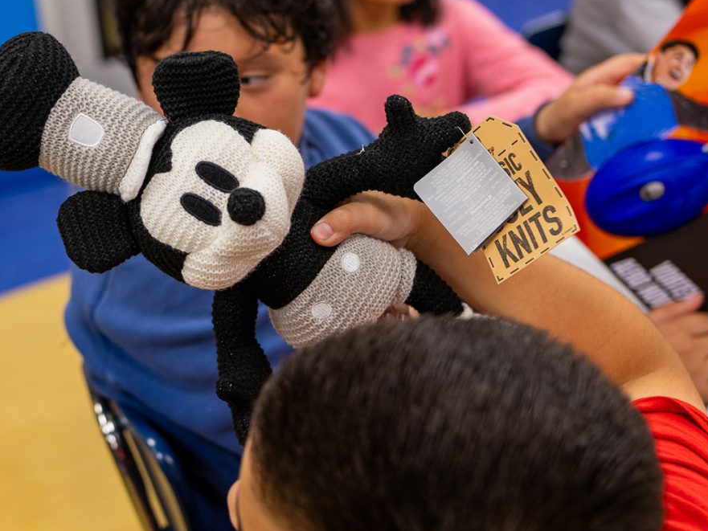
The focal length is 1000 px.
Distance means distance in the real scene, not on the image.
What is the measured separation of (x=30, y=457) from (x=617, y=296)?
1.22 metres

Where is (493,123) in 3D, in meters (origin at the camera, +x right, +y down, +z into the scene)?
(0.07, -0.08, 0.54)

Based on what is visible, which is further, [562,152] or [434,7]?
[434,7]

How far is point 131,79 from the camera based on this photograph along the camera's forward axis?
817 mm

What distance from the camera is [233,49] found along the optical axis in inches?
32.8

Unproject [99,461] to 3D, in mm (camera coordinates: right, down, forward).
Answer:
(-412, 317, 1606)

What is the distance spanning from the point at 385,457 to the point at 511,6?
12.7 feet

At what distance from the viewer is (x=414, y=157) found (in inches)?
21.7

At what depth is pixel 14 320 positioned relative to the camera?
1.90 meters

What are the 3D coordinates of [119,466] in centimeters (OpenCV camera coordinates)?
(-21, 18, 88)

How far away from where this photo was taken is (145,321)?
0.80 m

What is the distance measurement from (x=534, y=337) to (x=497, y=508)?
87mm

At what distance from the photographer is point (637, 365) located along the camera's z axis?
0.67 meters

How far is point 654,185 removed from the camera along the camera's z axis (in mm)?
855

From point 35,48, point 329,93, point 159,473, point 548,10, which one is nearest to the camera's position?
point 35,48

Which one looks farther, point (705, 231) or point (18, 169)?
point (705, 231)

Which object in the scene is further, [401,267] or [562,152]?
[562,152]

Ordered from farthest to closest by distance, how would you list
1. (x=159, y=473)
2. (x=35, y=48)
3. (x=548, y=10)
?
(x=548, y=10)
(x=159, y=473)
(x=35, y=48)

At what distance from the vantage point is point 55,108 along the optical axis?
50cm

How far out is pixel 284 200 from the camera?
0.50 meters

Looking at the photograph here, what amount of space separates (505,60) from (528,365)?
1.35m

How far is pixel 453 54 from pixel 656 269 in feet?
3.14

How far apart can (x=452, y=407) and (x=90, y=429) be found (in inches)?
53.5
